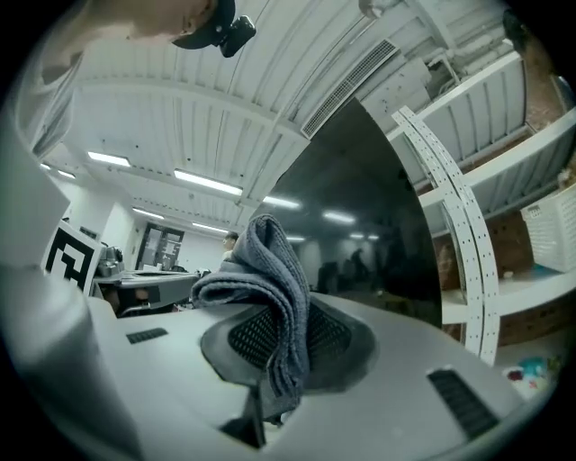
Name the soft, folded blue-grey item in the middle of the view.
It is a cloth, probably a small towel.

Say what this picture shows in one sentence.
A fisheye camera view shows a grey-blue cloth in front of a shiny black panel in a white-ceilinged workspace.

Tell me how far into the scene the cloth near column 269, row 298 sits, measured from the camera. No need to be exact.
The camera is 0.08 metres from the cloth near column 269, row 298.

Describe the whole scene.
A wide, fisheye view shows the inside of a bright room with a ribbed white ceiling and long strip lights. A folded fabric item is in the centre in front of a large, glossy dark panel. White shelving stands on the right, and a desk area is visible in the background on the left.

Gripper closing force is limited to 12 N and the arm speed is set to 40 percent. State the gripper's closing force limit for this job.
The gripper's closing force is limited to 12 N.

